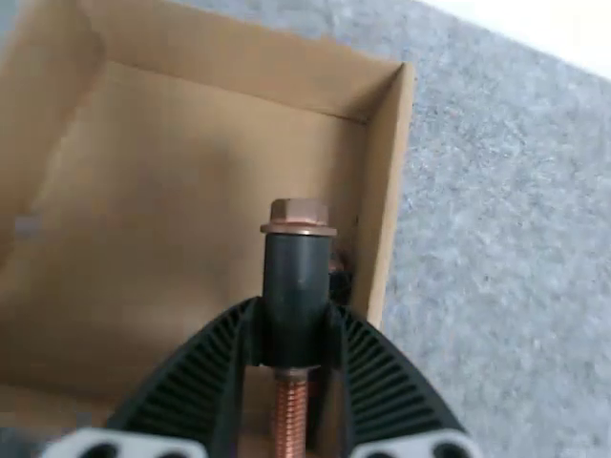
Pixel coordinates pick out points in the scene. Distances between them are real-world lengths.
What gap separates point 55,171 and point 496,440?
0.744 feet

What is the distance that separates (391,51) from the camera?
0.24m

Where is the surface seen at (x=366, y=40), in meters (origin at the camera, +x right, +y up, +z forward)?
(0.027, 0.106, 0.243)

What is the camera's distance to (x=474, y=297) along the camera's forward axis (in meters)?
0.20

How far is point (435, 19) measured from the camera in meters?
0.25

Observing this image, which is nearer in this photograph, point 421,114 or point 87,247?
point 87,247

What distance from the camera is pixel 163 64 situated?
0.672 feet

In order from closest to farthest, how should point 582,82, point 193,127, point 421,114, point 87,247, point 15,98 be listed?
point 15,98 < point 87,247 < point 193,127 < point 421,114 < point 582,82

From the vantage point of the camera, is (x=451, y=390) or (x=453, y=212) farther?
(x=453, y=212)

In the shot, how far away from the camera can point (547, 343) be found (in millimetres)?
201

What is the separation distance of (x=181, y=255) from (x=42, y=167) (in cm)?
7.0

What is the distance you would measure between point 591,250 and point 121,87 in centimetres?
24.8

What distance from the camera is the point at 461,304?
0.661 feet

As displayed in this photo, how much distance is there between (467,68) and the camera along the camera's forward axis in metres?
0.24

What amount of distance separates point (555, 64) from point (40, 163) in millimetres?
275

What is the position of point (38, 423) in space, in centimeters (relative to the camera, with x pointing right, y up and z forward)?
(-8.4, -5.9, 13.0)

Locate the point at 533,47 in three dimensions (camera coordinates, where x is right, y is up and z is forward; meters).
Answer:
(0.127, 0.107, 0.255)

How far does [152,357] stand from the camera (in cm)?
17.6

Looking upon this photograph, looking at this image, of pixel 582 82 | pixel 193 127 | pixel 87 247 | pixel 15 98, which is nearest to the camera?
pixel 15 98

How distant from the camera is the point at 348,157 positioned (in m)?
0.22

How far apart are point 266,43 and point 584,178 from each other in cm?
17.9

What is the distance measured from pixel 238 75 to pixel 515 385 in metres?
0.19
